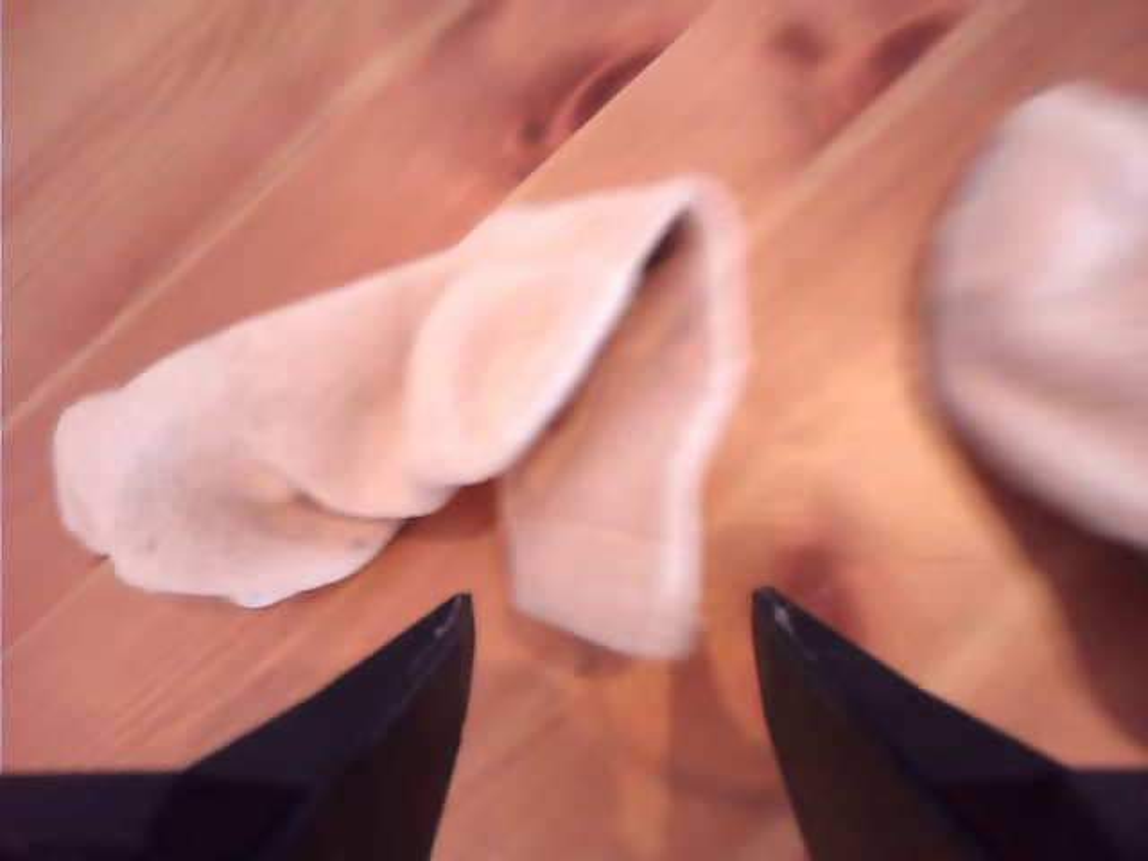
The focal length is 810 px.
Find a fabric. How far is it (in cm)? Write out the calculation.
Pixel: (1037, 291)
Edges: (1038, 97), (1038, 495)
Size in the image = 495 - 97 = 398 px
Real size ≈ 7.5 cm
Distance = focal length × real size / size in the image = 810 × 7.5 / 398 = 15.3 cm
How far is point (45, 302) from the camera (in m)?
0.194
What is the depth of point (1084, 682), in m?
0.137
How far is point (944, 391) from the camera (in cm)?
14.9
